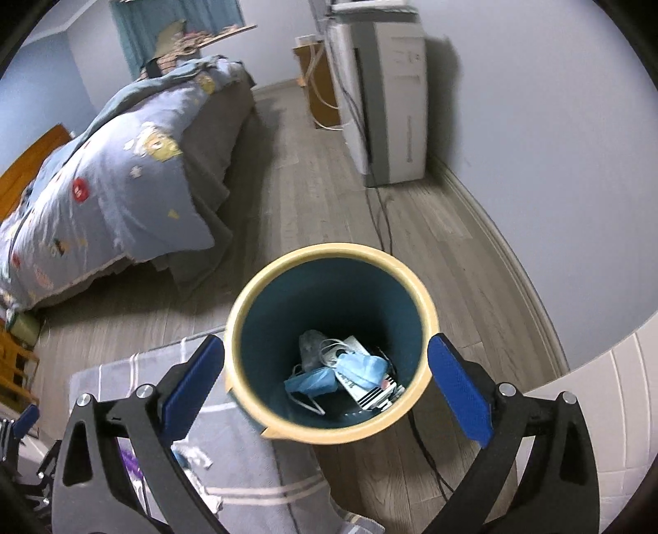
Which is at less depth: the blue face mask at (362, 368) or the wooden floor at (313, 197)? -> The closer one is the blue face mask.
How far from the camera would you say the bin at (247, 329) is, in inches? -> Close to 12.7 in.
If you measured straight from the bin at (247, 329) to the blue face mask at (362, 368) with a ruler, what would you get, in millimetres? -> Just about 192 mm.
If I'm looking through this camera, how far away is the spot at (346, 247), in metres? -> Looks like 0.346 m.
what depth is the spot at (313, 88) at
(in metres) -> Maybe 1.051 m.
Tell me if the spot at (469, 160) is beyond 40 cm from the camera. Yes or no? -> yes
